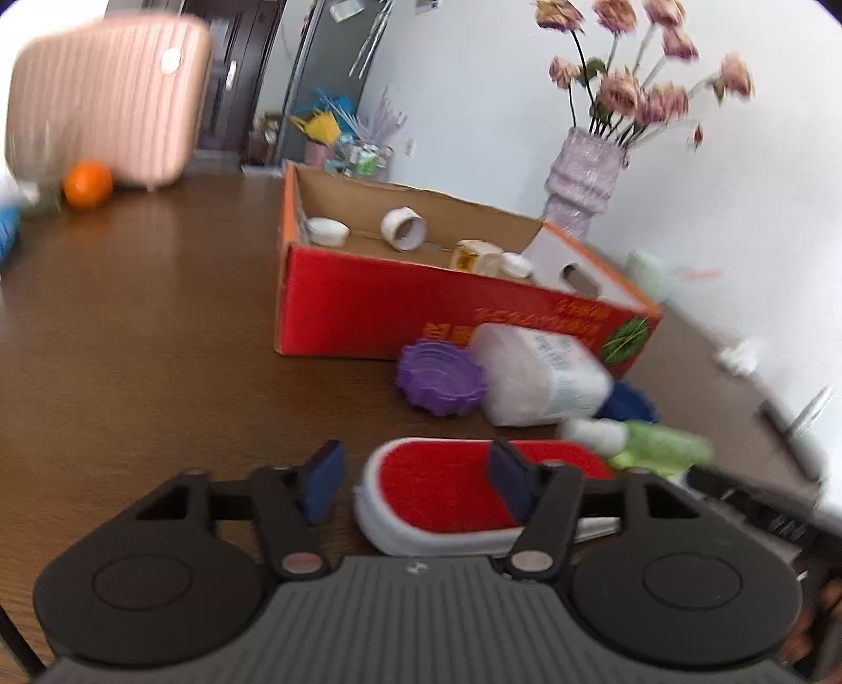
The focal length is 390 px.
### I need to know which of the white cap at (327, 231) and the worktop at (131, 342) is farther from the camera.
The white cap

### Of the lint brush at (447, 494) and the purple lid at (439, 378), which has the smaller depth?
The lint brush

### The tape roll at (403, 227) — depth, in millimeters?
About 415 mm

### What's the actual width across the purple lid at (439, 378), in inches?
About 2.1 in

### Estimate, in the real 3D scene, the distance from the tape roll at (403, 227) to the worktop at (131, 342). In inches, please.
About 11.9 in

